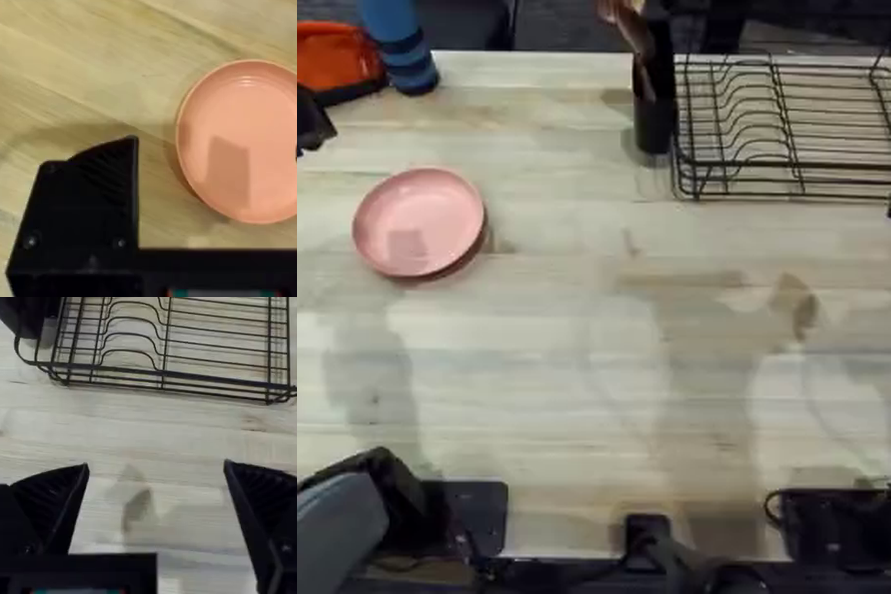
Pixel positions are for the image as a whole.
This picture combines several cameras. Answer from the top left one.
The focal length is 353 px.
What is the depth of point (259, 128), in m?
0.40
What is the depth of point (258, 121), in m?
0.41
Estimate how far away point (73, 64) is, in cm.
39.7
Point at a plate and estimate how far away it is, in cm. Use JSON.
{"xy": [252, 137], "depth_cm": 40.3}
